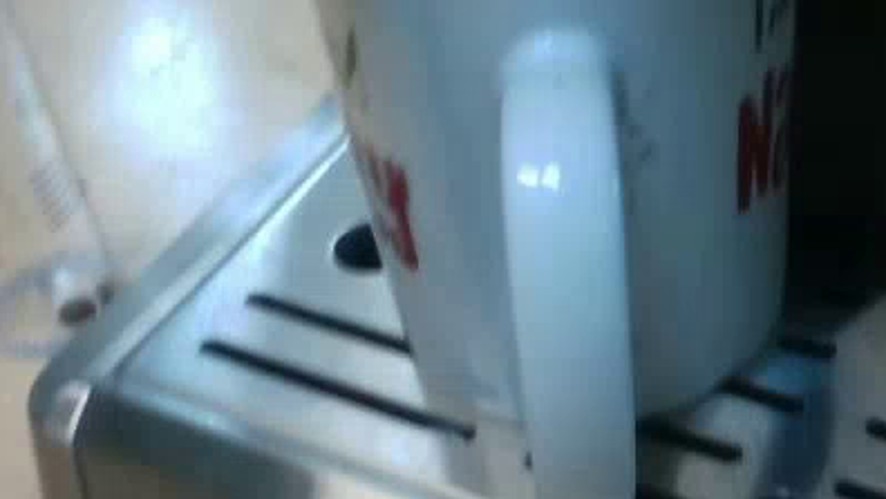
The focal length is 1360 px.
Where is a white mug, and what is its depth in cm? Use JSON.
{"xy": [569, 104], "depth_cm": 18.6}
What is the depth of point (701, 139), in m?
0.215
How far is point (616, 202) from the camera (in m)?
0.185
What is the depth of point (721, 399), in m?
0.257
